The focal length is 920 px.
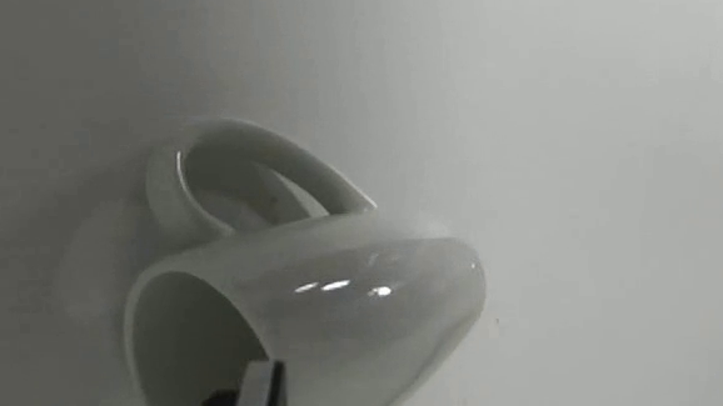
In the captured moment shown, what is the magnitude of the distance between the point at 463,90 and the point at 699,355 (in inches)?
9.67

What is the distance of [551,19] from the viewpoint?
1.233 feet

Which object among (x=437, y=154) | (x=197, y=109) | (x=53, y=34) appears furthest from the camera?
(x=437, y=154)

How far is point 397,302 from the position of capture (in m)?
0.242

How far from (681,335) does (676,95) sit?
0.420 feet

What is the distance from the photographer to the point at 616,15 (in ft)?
1.328

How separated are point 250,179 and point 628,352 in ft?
0.802

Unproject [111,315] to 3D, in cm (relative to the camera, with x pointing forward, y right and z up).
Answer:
(26.1, -7.2, -3.3)

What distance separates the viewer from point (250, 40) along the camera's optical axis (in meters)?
0.283

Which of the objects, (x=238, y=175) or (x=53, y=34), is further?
(x=238, y=175)

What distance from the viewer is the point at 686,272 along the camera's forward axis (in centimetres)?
47.4

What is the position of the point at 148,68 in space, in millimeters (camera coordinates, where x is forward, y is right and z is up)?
(261, -60, 37)

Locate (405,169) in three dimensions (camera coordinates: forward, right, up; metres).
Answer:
(0.331, 0.016, 0.012)

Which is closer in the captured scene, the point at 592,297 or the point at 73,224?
the point at 73,224

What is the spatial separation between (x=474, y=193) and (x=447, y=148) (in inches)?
0.94

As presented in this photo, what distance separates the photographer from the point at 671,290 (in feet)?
1.530

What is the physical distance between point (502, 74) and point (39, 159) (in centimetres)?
18.6

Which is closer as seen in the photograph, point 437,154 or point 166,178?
point 166,178

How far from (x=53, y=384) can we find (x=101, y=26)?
0.099m

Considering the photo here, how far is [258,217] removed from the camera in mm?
291

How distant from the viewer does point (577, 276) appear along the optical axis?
0.409 meters

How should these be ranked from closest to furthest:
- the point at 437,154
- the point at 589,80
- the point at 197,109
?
the point at 197,109 → the point at 437,154 → the point at 589,80

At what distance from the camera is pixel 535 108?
376 mm
